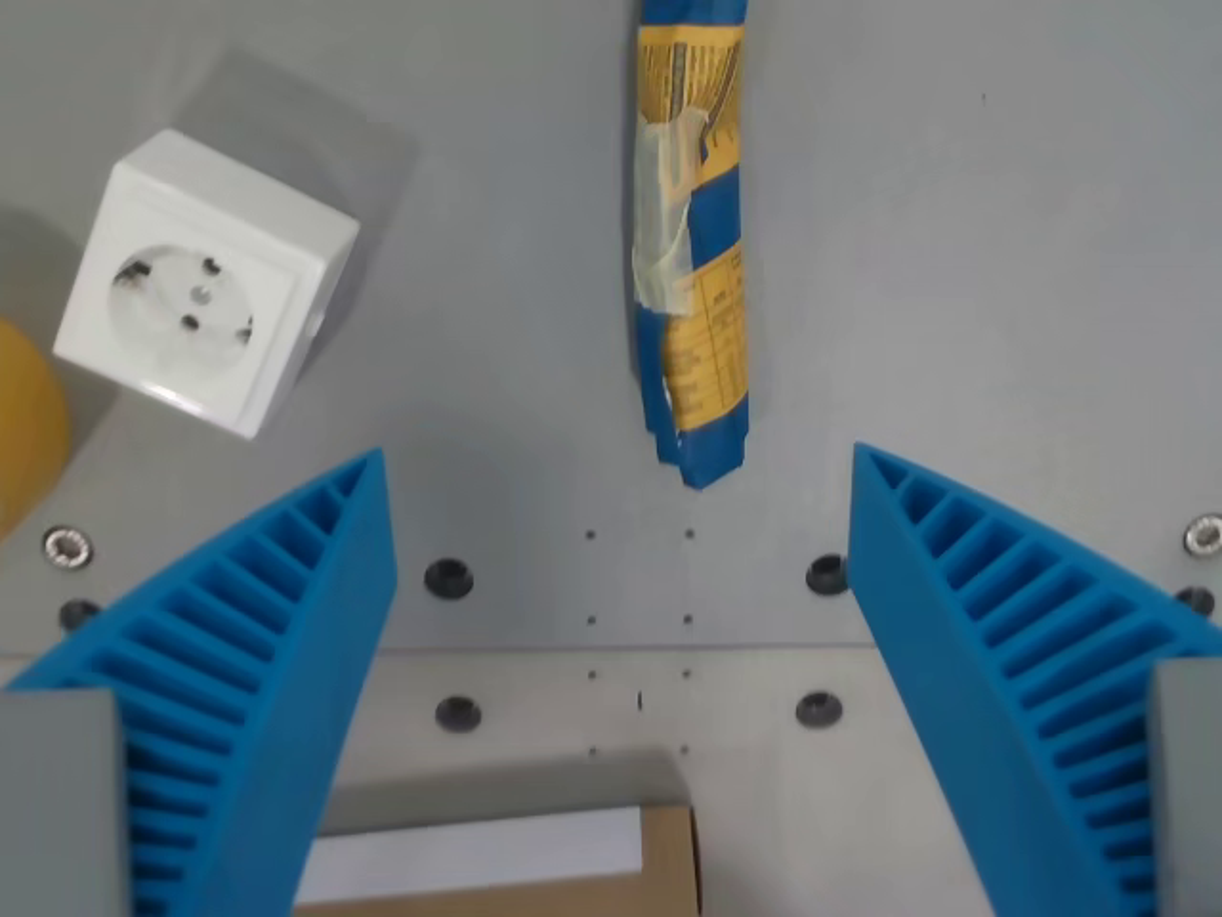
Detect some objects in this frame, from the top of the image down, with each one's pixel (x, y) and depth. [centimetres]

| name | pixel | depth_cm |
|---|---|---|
| white power socket | [205, 283] | 33.9 |
| blue and yellow packet | [694, 365] | 35.0 |
| yellow round object | [35, 428] | 37.2 |

